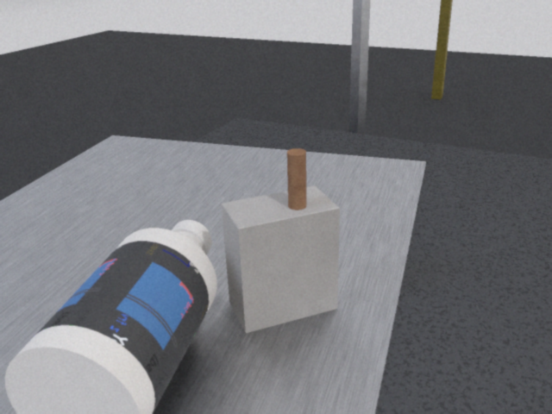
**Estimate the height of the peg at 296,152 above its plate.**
3.6 cm

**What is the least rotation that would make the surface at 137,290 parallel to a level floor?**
24 deg

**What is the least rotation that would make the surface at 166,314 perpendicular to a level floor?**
35 deg

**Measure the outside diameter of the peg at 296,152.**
1.1 cm

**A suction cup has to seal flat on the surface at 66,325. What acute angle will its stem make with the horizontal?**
82 deg

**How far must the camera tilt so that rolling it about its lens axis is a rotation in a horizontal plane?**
63 deg

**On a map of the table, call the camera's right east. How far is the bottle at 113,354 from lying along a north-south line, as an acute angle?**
14 deg

